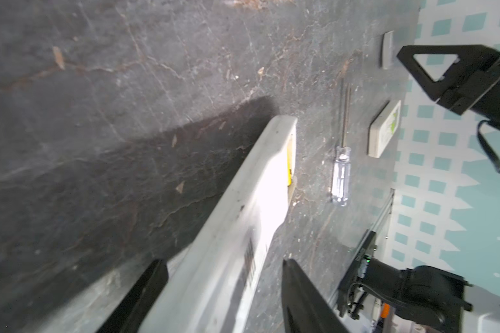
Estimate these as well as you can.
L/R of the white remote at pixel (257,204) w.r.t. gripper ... right
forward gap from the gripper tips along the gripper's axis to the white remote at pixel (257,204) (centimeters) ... 1.9
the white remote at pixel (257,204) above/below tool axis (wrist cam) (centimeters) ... up: 2.1
